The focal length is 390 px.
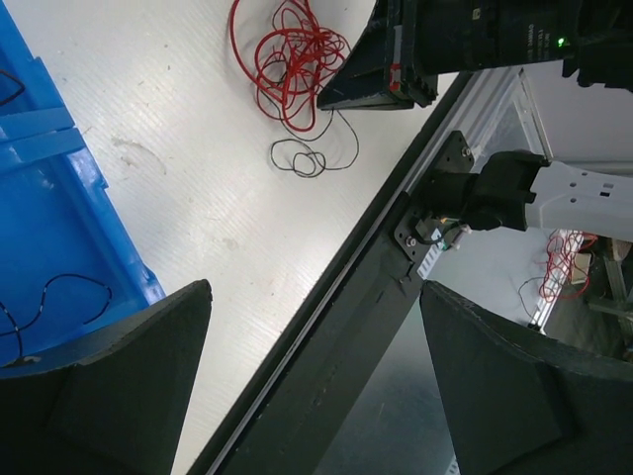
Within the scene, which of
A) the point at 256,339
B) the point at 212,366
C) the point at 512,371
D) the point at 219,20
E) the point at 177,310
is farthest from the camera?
the point at 256,339

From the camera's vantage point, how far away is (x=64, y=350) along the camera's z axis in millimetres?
81

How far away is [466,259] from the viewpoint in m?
0.638

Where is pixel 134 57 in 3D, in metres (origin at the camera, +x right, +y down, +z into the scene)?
(-0.145, -0.146, 0.302)

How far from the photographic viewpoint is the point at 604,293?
3390mm

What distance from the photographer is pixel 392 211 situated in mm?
509

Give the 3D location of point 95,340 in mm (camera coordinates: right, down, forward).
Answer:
(-50, 22, 87)

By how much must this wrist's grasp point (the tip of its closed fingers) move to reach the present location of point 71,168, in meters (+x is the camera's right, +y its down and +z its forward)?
(-0.154, -0.064, 0.092)

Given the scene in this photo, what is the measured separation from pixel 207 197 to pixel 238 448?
0.890 ft

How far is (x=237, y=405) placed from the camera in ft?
1.350

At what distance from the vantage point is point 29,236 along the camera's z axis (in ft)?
0.899

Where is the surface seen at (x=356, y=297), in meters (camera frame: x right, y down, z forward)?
(0.047, 0.068, 0.491)

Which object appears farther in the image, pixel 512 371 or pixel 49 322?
pixel 49 322

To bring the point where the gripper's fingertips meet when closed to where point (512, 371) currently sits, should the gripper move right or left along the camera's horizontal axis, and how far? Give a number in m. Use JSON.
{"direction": "right", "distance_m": 0.041}

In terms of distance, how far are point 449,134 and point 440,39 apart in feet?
0.951

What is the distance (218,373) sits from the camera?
0.390 meters

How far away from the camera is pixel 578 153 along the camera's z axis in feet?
2.404

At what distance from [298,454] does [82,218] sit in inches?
14.29

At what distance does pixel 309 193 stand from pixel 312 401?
250 millimetres

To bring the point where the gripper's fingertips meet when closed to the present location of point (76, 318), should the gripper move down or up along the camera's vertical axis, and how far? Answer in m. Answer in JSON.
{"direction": "down", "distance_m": 0.041}

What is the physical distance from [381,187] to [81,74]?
1.097ft

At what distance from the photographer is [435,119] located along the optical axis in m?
0.542

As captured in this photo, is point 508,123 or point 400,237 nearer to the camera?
point 400,237

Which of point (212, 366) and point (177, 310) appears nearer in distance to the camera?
point (177, 310)

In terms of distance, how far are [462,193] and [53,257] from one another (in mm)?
436

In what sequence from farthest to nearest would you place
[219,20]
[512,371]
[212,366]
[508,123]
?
[508,123]
[212,366]
[219,20]
[512,371]

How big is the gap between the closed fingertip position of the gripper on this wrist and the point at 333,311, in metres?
0.329
